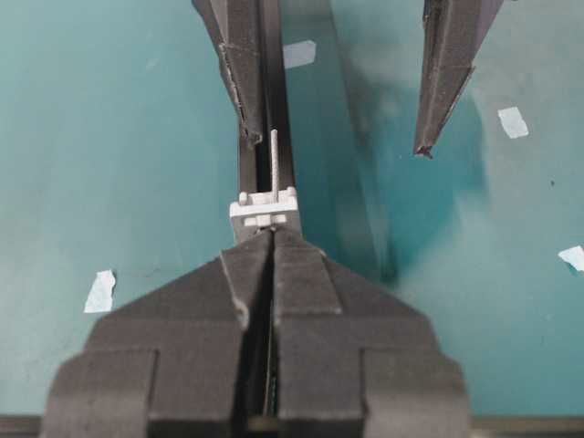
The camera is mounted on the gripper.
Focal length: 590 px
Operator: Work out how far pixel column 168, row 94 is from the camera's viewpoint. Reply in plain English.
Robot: In camera coordinates, pixel column 168, row 94 has a depth of 0.290 metres.
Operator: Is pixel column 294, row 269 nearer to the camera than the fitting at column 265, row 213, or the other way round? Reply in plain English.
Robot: The nearer to the camera, of the fitting at column 265, row 213 and pixel column 294, row 269, is pixel column 294, row 269.
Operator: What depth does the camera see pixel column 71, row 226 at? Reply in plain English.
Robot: The distance from the camera to pixel column 71, row 226 is 0.247 metres.
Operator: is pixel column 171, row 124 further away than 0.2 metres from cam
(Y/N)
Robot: Y
